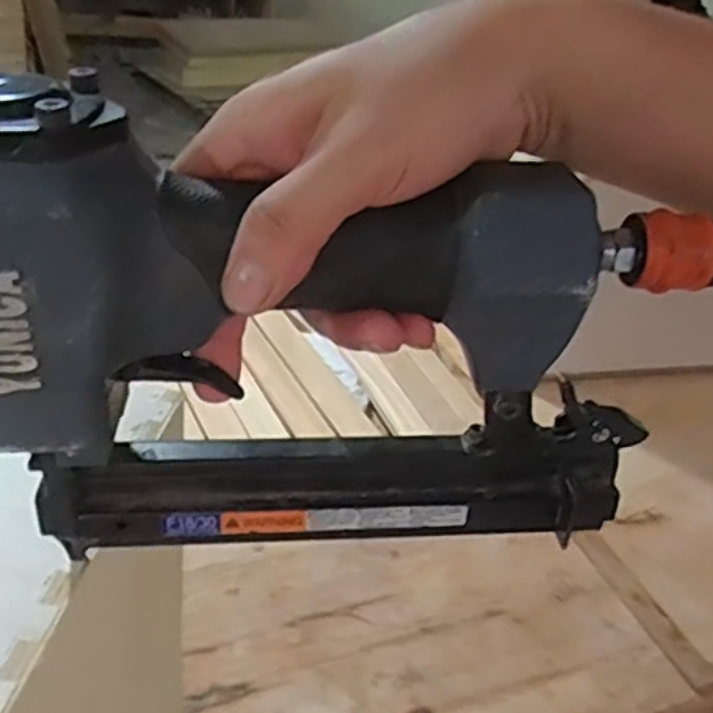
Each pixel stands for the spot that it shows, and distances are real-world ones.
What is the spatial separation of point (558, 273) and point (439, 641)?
53.8 centimetres

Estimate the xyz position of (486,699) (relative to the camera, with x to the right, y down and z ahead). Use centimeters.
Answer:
(10.6, 27.8, 66.1)

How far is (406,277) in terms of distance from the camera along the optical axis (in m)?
0.240

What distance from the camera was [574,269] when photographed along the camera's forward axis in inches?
9.03

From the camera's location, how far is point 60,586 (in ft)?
0.970

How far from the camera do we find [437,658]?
684 millimetres

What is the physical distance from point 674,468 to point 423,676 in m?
0.386

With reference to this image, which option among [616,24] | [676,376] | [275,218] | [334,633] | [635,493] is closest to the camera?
[275,218]

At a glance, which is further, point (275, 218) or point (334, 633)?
point (334, 633)

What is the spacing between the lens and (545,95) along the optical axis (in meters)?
0.230

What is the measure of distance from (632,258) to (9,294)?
0.601ft

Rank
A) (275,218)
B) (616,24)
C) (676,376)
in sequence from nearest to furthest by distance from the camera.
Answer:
(275,218)
(616,24)
(676,376)

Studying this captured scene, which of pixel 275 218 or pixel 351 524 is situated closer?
pixel 275 218

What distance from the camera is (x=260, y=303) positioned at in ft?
0.718

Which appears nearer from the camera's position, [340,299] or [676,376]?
[340,299]

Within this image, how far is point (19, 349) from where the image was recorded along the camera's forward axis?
219mm

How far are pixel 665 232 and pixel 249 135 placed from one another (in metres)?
0.129

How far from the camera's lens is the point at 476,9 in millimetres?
218

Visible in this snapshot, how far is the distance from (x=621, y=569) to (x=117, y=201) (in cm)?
67.1

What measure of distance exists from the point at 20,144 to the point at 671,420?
877 mm

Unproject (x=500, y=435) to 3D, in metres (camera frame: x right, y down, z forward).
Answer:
(0.052, 0.028, 0.288)

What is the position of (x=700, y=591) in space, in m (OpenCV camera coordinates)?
(0.318, 0.216, 0.743)

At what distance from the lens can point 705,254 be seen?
0.242 metres
